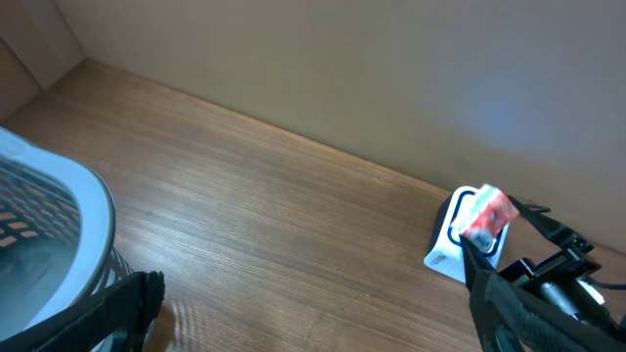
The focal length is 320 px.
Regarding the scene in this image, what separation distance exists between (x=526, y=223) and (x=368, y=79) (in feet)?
1.272

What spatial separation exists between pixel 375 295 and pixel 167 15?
54.6 centimetres

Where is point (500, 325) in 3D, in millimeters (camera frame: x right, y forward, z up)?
(48, 81, -39)

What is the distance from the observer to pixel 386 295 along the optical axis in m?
0.470

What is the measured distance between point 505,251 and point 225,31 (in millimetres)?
578

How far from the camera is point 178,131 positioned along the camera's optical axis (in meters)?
0.589

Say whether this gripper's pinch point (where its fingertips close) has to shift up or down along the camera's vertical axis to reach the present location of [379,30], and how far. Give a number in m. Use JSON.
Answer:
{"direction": "up", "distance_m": 0.219}

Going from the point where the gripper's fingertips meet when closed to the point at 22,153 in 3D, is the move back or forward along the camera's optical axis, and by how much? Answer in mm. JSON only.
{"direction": "forward", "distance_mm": 126}

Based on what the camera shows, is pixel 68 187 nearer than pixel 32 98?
Yes

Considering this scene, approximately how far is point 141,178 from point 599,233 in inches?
30.72

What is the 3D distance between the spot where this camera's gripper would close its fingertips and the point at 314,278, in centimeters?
39.6

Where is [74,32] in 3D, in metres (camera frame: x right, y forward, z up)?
(-0.473, 0.622, 0.285)

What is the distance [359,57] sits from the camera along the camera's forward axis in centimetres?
44.1

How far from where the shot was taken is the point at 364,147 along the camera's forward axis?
58.2cm

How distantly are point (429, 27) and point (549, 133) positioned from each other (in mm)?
221

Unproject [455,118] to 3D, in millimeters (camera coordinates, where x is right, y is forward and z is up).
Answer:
(207, 462, 85)

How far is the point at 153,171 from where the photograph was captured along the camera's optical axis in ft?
1.772

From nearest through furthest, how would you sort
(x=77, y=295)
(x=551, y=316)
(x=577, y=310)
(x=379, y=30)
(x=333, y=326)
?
(x=551, y=316), (x=77, y=295), (x=577, y=310), (x=379, y=30), (x=333, y=326)

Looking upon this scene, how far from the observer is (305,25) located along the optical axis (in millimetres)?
433

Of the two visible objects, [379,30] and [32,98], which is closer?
[379,30]

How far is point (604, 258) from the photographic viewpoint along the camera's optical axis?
21.20 inches

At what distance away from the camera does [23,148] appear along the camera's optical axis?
0.733 feet

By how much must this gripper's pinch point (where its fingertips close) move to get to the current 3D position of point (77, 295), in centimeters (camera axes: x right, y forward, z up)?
(-13.0, 8.0, -3.3)

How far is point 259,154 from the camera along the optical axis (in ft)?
1.904

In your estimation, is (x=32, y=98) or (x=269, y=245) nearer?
(x=269, y=245)

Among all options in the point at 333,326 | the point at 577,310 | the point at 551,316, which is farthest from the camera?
the point at 333,326

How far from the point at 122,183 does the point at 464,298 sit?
0.574 meters
